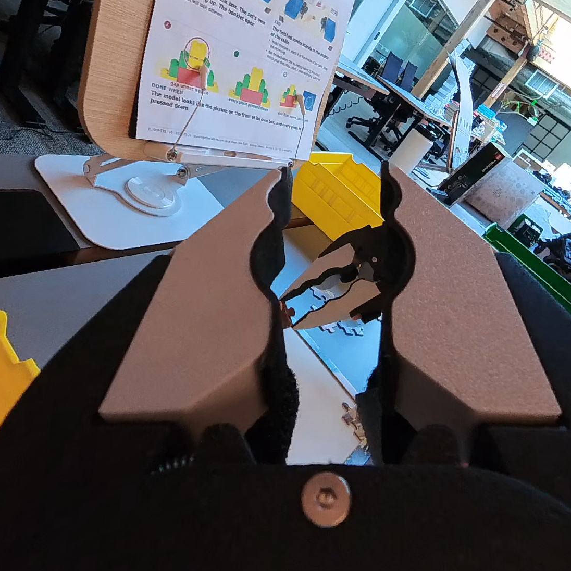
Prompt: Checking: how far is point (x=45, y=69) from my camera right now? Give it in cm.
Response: The camera is 207.5 centimetres from point (x=45, y=69).

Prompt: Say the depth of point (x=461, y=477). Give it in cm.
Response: Roughly 5.5 centimetres.

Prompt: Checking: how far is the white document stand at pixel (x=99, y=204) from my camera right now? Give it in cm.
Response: Somewhere near 51.6 centimetres.

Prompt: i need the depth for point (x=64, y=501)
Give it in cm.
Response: It's 6.4 centimetres away.

